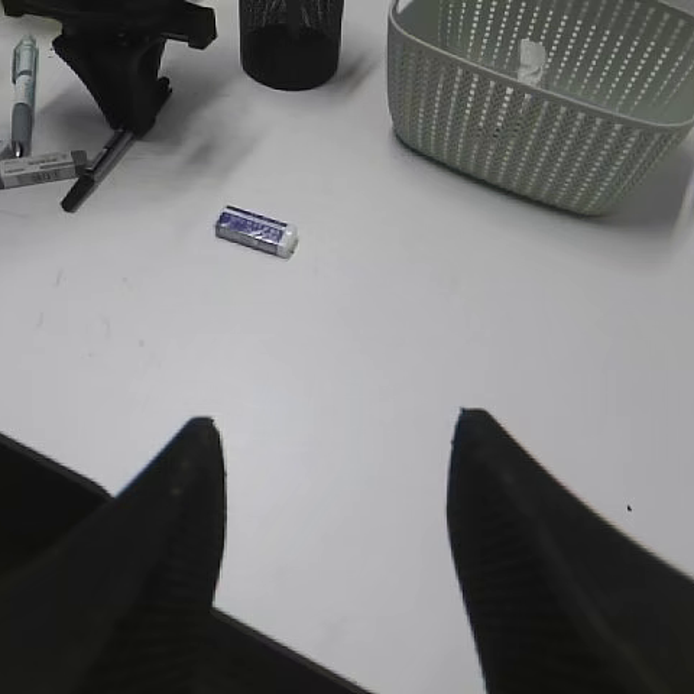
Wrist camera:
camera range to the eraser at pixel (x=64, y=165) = 45.1 centimeters.
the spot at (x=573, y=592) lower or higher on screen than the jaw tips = Lower.
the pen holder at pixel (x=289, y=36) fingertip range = 44.9 centimeters.
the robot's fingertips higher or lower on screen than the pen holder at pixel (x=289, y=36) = Lower.
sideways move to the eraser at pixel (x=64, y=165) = 16.9 centimeters to the left.
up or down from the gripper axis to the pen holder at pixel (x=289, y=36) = Up.
